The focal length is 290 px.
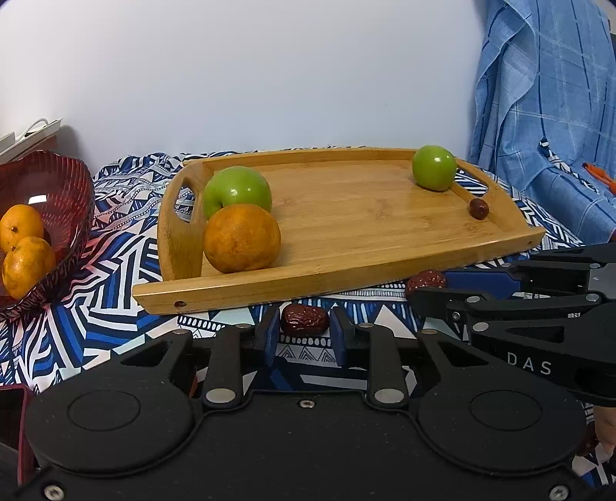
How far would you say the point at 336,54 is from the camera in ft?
1.525

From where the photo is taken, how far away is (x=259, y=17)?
0.396 m

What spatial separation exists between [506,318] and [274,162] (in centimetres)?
33.8

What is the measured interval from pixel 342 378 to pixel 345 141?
52.1 cm

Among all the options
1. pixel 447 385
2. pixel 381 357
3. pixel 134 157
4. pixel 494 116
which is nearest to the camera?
pixel 447 385

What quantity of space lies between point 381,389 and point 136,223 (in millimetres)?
304

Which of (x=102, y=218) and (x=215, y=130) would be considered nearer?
(x=102, y=218)

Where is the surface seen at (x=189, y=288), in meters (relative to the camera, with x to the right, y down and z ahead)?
(-0.071, 0.027, 0.162)

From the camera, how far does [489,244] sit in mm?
208

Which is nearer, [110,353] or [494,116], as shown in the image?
[110,353]

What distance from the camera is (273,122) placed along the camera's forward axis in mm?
524

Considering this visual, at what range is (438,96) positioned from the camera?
1.790 ft

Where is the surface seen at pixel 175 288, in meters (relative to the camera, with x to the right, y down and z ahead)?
(-0.080, 0.027, 0.161)

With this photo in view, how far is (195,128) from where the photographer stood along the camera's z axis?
49.6 cm

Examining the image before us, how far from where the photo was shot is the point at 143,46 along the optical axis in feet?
1.227

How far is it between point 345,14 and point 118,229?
528 millimetres

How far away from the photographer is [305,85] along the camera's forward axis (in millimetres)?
493

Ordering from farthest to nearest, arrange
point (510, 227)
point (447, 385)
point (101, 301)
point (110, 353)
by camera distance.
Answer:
point (510, 227), point (101, 301), point (110, 353), point (447, 385)

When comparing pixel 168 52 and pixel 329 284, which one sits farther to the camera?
pixel 168 52

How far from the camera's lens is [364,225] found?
0.844ft

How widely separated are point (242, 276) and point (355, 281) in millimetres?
75

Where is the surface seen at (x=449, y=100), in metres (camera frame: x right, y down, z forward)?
(0.338, -0.338, 0.555)

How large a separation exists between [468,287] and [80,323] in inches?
10.99
